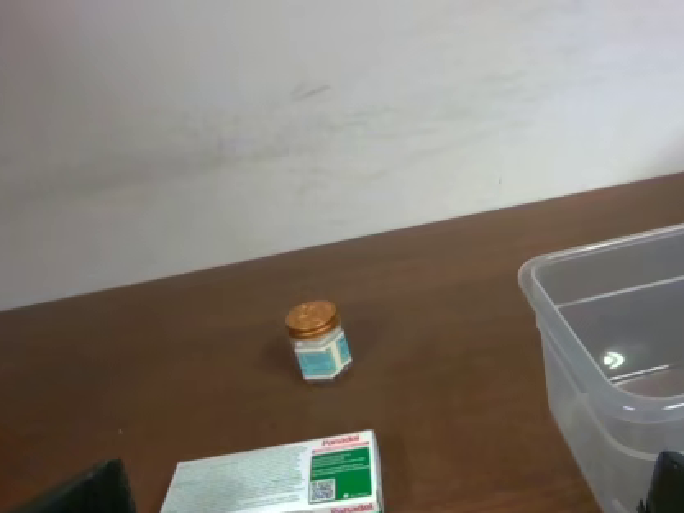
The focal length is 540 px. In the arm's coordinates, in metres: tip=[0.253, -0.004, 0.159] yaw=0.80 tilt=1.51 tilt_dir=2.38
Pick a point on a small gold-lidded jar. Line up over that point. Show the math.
Small gold-lidded jar: pixel (315, 328)
Going straight down, the gripper lands: below the picture
Gap right in the picture ≈ -0.080 m
Gap up in the picture ≈ 0.259 m
Picture right, in the arm's axes = (cos(yaw), sin(yaw)) = (cos(0.80), sin(0.80)) = (0.697, 0.717)
Picture up, in the arm's axes = (-sin(yaw), cos(yaw)) = (-0.717, 0.697)
Move = gap right * picture right + gap up * picture up = -0.080 * (0.697, 0.717) + 0.259 * (-0.717, 0.697) = (-0.241, 0.123) m
New position = tip + move = (0.253, -0.004) + (-0.241, 0.123) = (0.012, 0.119) m
Distance to move = sqrt((-0.241)^2 + 0.123^2) = 0.271 m
Lined up to begin with (within 0.02 m)? 0.271 >= 0.02, so no
